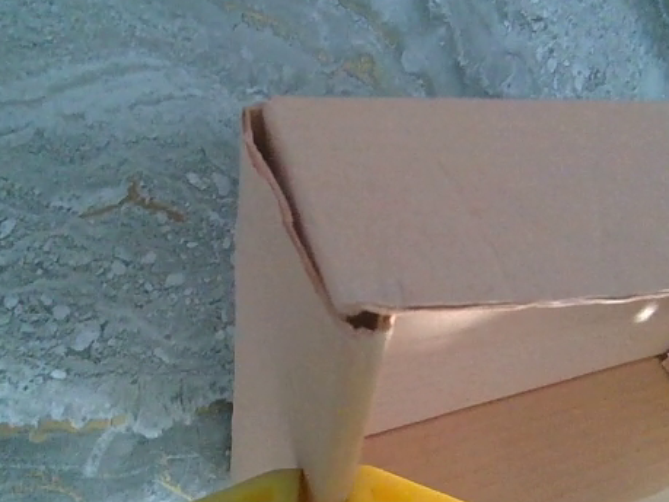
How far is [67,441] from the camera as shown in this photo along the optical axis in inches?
4.71

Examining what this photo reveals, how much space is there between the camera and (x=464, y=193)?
0.068 m

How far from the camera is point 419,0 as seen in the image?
0.489 ft

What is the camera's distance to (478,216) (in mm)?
67

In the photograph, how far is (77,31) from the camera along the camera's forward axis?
0.367 feet

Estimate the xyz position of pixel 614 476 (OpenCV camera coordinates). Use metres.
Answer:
(0.081, 0.065, 0.165)

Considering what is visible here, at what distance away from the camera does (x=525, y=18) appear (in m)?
0.167

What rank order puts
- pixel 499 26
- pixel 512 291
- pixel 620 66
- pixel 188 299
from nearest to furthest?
pixel 512 291 → pixel 188 299 → pixel 499 26 → pixel 620 66

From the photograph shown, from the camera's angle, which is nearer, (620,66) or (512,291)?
(512,291)

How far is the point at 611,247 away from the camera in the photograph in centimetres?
7.0

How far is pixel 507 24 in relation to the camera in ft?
0.538

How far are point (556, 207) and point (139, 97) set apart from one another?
87 mm

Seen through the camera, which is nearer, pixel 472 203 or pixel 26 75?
pixel 472 203

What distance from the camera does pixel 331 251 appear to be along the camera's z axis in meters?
0.061

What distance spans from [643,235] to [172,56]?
9.6cm

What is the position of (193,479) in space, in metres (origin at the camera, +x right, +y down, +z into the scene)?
(-0.034, 0.056, 0.135)

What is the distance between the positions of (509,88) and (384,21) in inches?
1.77

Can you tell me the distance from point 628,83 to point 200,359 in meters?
0.161

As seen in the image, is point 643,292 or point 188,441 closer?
point 643,292

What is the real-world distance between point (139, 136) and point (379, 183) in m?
0.072

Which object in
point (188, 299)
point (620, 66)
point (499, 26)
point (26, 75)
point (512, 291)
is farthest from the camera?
point (620, 66)

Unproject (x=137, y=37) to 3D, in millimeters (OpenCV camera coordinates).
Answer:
(-40, -44, 117)
